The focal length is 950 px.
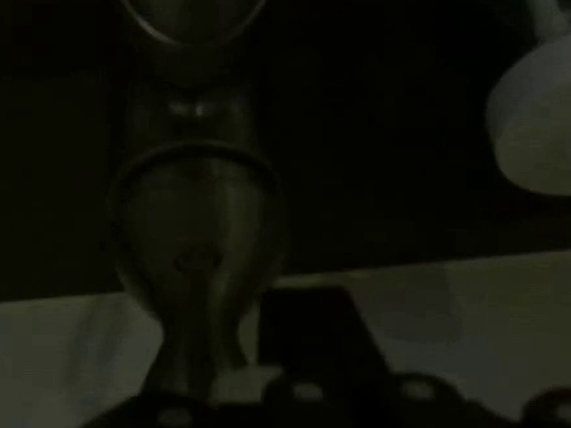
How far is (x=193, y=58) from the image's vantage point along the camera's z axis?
0.673ft

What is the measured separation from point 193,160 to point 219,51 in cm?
5.5

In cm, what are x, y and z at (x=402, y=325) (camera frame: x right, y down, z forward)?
(4.2, 4.2, 36.0)

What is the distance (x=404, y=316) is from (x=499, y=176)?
0.06 m

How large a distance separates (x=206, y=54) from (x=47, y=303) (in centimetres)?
19.4

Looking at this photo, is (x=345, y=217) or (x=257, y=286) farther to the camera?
(x=345, y=217)

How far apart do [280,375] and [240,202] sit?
11.5 cm

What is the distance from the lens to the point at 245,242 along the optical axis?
0.24m

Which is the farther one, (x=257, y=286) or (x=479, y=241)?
(x=479, y=241)

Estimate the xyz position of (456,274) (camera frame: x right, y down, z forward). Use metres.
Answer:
(0.063, 0.023, 0.371)

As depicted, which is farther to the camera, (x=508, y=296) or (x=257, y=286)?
(x=508, y=296)

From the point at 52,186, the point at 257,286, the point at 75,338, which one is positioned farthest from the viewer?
the point at 52,186

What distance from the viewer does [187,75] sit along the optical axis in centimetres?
23.0

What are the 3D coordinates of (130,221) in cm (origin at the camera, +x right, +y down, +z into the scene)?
(-4.2, 0.2, 25.2)

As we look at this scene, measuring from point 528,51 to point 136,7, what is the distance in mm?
149

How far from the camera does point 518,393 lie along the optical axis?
34.6cm

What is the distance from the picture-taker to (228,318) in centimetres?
22.7

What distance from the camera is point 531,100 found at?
0.954 ft

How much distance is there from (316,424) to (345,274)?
25.2 cm

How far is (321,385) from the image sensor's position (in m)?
0.13

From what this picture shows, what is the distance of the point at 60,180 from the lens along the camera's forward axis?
384 millimetres

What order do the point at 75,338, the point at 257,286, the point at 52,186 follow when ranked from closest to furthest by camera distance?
the point at 257,286
the point at 75,338
the point at 52,186

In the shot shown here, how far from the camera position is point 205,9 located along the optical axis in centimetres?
17.6
